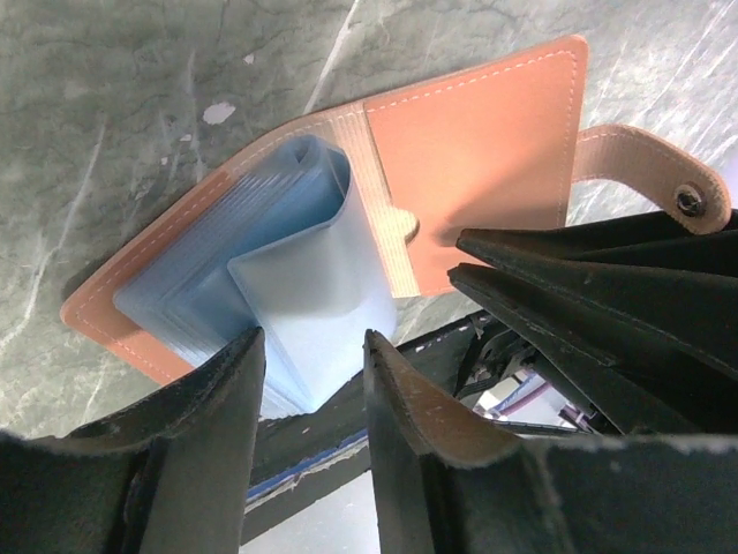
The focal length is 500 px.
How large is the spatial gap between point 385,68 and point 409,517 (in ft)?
0.422

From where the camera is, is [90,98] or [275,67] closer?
[90,98]

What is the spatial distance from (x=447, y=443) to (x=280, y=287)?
7.2cm

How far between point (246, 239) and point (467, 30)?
4.07 inches

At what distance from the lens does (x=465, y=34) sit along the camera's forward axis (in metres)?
0.166

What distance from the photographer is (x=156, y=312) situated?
0.415ft

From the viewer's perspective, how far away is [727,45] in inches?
12.30

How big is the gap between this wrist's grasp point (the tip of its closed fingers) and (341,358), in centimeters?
2.5

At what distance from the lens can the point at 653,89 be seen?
28.3 centimetres

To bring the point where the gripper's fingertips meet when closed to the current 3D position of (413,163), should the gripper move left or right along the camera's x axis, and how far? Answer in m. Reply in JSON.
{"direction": "right", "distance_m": 0.030}

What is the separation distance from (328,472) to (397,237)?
0.181 meters

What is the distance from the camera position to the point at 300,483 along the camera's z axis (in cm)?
28.1

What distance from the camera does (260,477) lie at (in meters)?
0.256

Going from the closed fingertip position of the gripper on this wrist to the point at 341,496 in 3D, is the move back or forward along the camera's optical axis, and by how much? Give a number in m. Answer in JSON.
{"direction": "forward", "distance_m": 0.196}

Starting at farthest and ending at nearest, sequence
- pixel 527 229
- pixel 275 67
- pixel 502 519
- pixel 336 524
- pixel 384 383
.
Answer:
pixel 336 524 → pixel 527 229 → pixel 275 67 → pixel 384 383 → pixel 502 519

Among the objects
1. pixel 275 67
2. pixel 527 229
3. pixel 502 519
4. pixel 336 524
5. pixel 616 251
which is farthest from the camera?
pixel 336 524

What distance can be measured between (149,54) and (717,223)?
153mm

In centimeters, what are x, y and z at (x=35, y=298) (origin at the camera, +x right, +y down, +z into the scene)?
(-8.6, 0.5, 12.1)

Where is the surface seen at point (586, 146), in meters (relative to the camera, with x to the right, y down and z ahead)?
(0.069, -0.042, 0.163)

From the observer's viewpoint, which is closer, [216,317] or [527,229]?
[216,317]

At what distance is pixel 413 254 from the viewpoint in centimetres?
18.8

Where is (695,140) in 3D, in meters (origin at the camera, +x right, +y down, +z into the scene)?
(0.240, -0.101, 0.382)

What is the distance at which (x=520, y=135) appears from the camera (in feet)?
0.485

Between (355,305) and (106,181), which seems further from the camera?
(355,305)

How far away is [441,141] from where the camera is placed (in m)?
0.146

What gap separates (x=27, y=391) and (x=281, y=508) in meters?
0.190

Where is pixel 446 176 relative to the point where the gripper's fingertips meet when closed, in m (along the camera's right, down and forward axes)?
(0.041, -0.050, 0.009)
